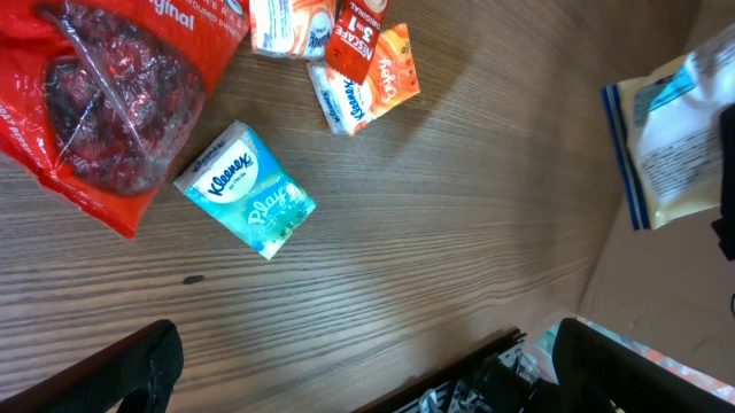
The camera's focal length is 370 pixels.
Prompt: Q: lateral offset of the red bag at (113, 63) from the end effector's fingertips. A rough figure will do.
Response: left: 4 in

Prompt: Can you confirm the red packet at (350, 46) lies to the right of the end effector? Answer yes or no.
Response: no

Prompt: Camera frame question: should the TCP go up or down to point at the red bag at (113, 63)?
Response: up

